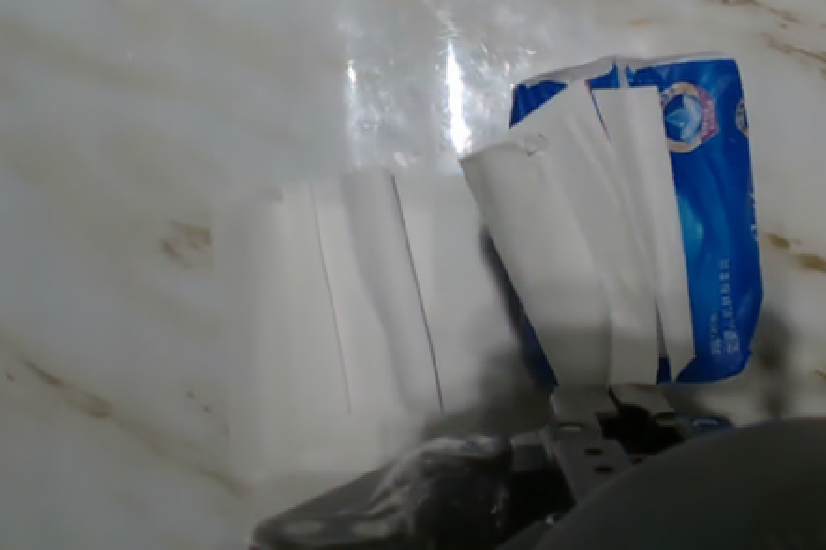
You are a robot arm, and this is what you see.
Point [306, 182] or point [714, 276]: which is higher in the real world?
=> The one that's higher is point [714, 276].
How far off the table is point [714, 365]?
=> Measured up from the table, point [714, 365] is at 1.8 inches.
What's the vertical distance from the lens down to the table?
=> The lens's height over the table is 16.3 inches.
